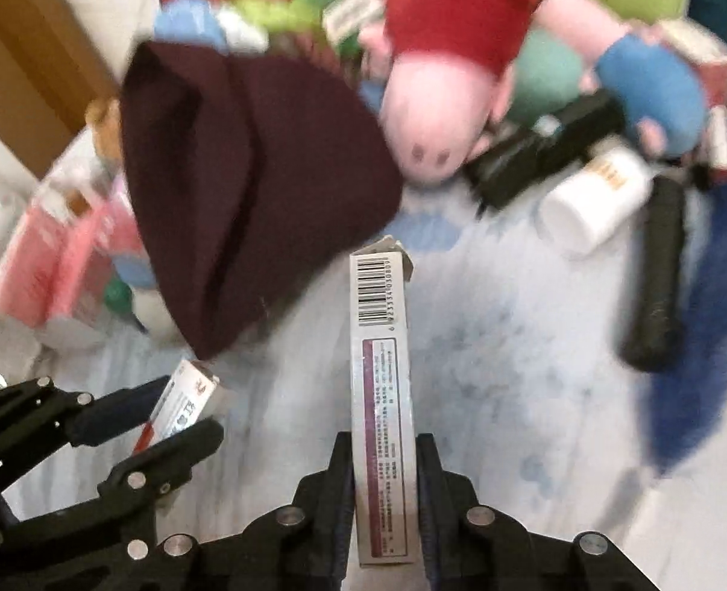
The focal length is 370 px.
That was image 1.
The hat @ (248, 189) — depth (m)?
0.163 m.
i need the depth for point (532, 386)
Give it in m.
0.166 m.
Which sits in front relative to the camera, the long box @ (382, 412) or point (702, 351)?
The long box @ (382, 412).
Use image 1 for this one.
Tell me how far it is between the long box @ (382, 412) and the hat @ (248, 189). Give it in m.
0.119 m.
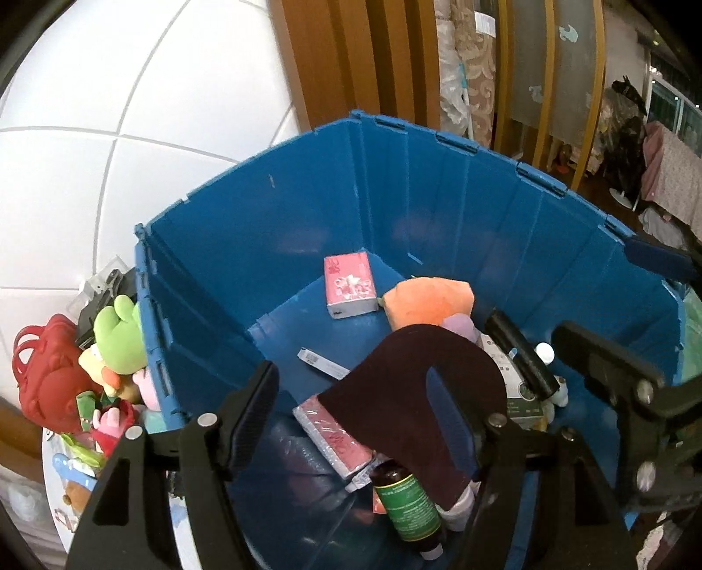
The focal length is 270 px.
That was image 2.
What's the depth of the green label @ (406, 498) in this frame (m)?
0.213 m.
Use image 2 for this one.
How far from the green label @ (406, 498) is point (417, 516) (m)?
0.028 m.
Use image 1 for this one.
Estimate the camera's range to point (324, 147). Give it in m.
0.185 m.
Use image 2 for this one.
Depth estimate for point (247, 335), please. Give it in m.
0.483 m.
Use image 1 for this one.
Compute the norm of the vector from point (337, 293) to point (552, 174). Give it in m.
0.170 m.
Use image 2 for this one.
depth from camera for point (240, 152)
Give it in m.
0.595 m.
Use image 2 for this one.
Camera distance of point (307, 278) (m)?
0.547 m.
